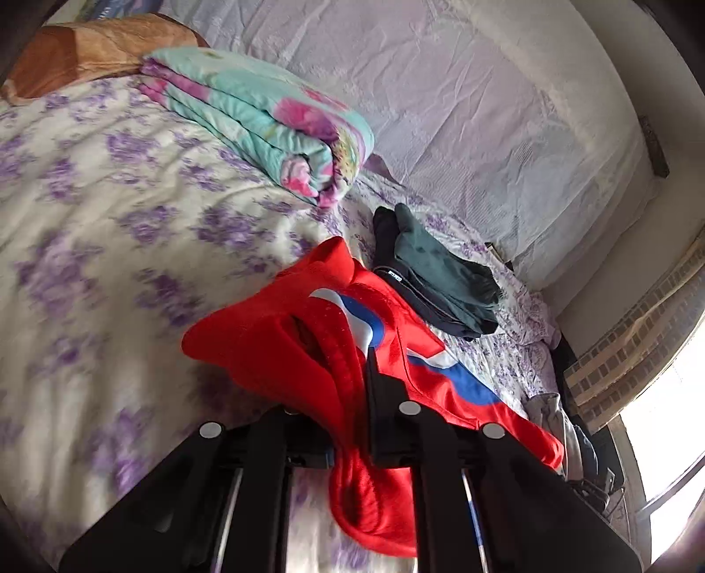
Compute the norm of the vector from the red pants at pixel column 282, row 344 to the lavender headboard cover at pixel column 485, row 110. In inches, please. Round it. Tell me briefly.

approx 33 inches

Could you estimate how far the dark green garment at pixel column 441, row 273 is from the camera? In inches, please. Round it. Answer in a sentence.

Its depth is about 18 inches.

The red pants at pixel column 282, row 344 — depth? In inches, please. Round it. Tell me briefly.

Close to 4 inches.

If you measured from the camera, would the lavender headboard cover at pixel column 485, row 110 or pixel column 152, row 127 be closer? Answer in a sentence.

Pixel column 152, row 127 is in front.

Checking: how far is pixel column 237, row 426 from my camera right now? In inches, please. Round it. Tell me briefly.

Maybe 5 inches.

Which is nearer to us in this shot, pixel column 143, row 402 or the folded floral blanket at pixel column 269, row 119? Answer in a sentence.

That would be pixel column 143, row 402.

